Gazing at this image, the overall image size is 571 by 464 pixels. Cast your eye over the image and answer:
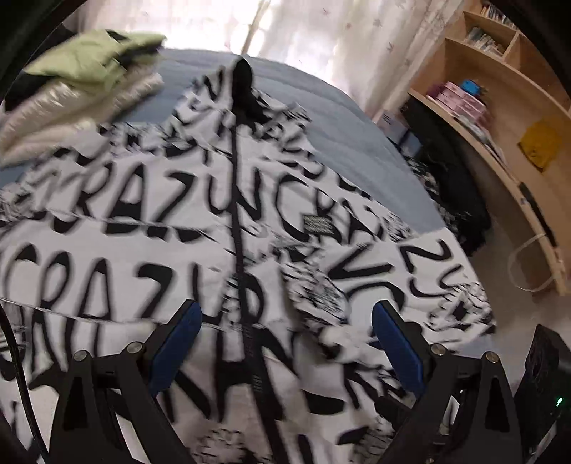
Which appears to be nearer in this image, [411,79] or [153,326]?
[153,326]

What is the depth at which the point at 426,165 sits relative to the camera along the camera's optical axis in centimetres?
85.7

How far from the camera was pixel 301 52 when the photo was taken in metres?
0.841

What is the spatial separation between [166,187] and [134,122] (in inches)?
7.25

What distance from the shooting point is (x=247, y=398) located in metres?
0.139

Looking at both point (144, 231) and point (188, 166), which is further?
point (188, 166)

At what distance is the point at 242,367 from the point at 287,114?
0.444 metres

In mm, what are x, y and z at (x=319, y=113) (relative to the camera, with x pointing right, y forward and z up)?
(99, 560, 372)

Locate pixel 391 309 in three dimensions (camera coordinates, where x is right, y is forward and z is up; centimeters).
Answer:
(5.2, 9.6, -3.4)

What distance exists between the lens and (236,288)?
0.650 feet

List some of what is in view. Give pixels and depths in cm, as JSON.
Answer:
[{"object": "bed", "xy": [314, 100], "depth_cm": 62.8}, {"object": "jacket", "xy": [150, 228], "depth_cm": 19.5}]

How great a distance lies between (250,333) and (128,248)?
0.463ft

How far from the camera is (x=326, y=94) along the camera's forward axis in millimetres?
733

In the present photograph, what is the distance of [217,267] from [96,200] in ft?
0.532

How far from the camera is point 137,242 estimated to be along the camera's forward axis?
0.594 feet

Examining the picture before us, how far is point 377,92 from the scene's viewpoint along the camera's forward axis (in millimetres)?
953

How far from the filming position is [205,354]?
0.489ft

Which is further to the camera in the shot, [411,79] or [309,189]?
[411,79]
